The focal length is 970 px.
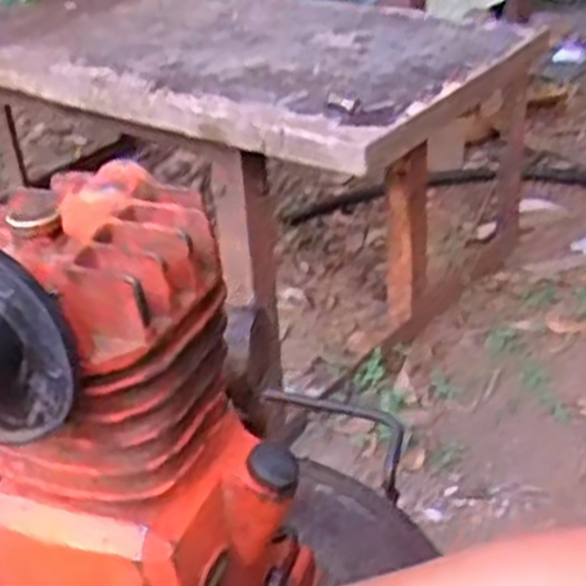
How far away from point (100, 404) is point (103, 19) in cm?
76.7

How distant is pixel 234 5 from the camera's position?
1.025m

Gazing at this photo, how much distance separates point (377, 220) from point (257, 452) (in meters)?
1.121

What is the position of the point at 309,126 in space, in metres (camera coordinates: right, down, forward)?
(0.012, -0.127, 0.750)

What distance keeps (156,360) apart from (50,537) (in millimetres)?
98

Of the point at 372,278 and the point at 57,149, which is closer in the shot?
the point at 372,278

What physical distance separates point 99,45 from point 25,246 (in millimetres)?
668

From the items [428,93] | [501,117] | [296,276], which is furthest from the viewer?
[501,117]

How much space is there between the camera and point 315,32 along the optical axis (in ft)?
3.091

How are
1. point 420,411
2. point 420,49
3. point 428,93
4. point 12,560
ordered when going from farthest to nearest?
point 420,411, point 420,49, point 428,93, point 12,560

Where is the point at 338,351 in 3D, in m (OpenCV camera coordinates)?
(0.058, 0.075, 1.227)

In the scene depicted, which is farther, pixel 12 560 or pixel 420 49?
pixel 420 49

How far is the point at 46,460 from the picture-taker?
0.367 metres

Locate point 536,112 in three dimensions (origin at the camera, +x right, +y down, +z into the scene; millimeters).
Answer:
(448, -331, 1807)

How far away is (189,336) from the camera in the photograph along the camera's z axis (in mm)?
363

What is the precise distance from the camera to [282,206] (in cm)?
157.7

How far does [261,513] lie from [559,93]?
1609 mm

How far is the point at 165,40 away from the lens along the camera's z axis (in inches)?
37.43

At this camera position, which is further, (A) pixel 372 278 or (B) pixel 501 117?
(B) pixel 501 117

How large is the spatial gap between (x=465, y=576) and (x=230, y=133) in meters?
0.539

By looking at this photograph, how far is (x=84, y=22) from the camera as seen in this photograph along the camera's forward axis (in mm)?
1032

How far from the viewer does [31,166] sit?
1834 mm

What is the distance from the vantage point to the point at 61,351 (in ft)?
1.005
